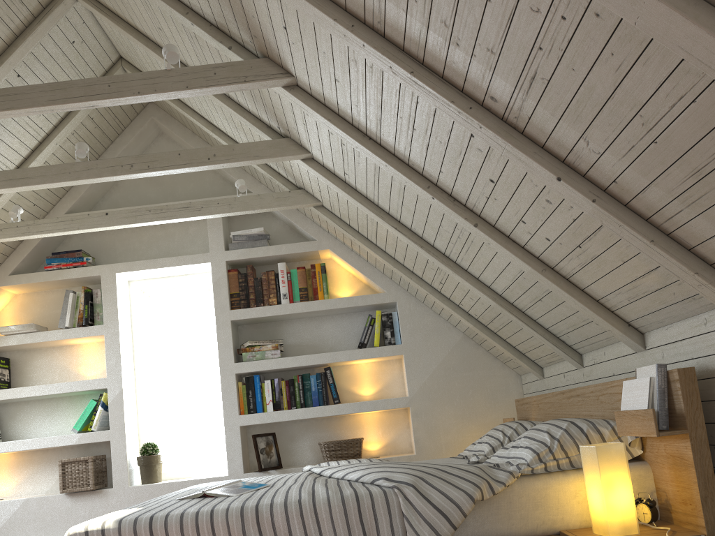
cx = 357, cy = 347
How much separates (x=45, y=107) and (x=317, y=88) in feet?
3.15

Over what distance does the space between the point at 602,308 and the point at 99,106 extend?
6.20 ft

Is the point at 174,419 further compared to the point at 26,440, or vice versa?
the point at 174,419

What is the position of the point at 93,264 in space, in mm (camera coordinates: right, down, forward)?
(-1720, -546, 4007)

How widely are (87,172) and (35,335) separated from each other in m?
1.51

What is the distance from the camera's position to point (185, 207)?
3347 mm

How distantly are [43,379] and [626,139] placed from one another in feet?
12.5

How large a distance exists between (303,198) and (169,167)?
0.81 metres

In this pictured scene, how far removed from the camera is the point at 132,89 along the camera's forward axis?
7.05 feet

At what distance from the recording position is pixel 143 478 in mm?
3728

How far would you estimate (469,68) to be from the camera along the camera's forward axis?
1436mm

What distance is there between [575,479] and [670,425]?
32cm

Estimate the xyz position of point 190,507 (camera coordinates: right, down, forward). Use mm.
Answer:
(-533, 510, 1958)

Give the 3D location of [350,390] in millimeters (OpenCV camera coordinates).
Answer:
(-47, 274, 3937)

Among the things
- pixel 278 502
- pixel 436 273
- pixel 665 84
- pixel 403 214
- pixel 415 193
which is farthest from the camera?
pixel 436 273

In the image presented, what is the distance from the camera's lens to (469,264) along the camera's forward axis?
261 centimetres

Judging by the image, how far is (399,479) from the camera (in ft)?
6.20

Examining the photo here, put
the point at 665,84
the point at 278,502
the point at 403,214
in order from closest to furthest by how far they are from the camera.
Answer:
the point at 665,84, the point at 278,502, the point at 403,214

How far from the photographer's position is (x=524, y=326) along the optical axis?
2.70 m

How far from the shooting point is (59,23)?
303 cm

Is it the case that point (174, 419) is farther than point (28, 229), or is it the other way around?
point (174, 419)

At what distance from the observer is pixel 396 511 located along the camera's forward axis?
5.93 feet

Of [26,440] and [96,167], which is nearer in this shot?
[96,167]
